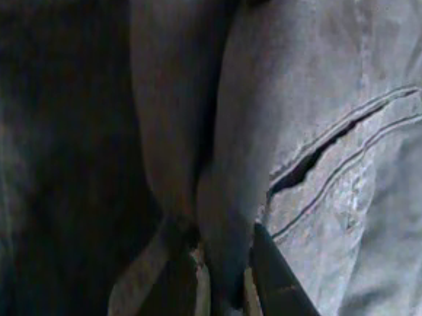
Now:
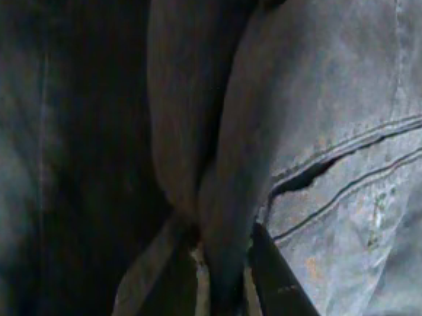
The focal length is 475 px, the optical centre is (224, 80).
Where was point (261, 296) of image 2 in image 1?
on the gripper
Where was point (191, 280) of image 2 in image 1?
on the gripper
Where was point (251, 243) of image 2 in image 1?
on the gripper
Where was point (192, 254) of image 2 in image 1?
on the gripper
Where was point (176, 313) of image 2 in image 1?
on the gripper
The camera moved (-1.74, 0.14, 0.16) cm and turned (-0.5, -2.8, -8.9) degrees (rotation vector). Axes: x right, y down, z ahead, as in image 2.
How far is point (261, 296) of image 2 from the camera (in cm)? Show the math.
Match in image 1: it moves with the camera, so can't triangulate
Depth ~ 6.4 cm
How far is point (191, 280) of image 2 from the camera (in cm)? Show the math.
Match in image 1: it moves with the camera, so can't triangulate
Depth ~ 6.9 cm
